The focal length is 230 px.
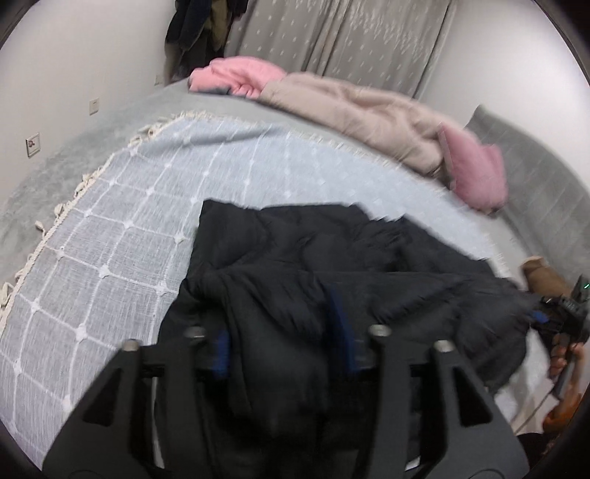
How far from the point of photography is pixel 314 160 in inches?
19.44

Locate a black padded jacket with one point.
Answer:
(302, 279)

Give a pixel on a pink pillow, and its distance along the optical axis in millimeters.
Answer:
(479, 177), 732 millimeters

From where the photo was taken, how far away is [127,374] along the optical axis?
4.9 cm

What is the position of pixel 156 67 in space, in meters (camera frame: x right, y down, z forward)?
(-1.018, -1.292, 1.186)

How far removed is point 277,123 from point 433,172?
676mm

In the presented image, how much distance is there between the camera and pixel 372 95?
2.727 feet

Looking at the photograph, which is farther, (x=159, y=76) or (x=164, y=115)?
(x=159, y=76)

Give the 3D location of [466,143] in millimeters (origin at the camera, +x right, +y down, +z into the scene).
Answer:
(828, -419, 752)

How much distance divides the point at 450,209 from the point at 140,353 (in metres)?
0.855

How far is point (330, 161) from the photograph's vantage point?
52.1cm

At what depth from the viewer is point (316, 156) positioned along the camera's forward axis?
1.684ft

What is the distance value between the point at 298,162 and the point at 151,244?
336mm

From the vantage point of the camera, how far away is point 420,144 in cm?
75.9

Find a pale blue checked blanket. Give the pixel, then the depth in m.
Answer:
[122, 235], 0.199 m

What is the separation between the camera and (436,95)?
166.1 cm

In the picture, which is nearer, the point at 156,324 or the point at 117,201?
the point at 156,324

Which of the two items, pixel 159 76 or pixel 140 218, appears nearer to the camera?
pixel 140 218

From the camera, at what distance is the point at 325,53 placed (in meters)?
1.626

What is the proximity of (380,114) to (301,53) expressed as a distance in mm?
1459

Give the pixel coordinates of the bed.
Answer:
(74, 155)
